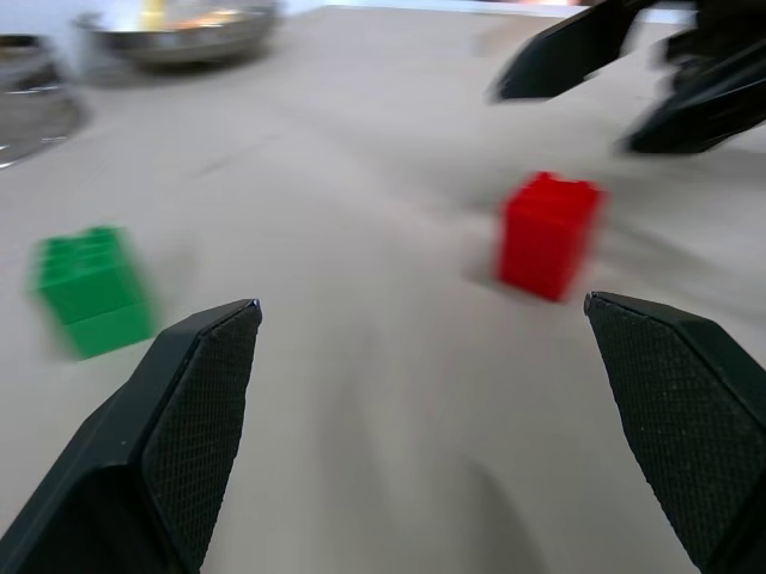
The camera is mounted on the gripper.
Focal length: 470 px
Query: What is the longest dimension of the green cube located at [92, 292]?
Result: about 1.8 in
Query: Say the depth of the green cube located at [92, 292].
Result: about 6.5 in
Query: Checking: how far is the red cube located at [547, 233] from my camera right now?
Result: about 6.9 in
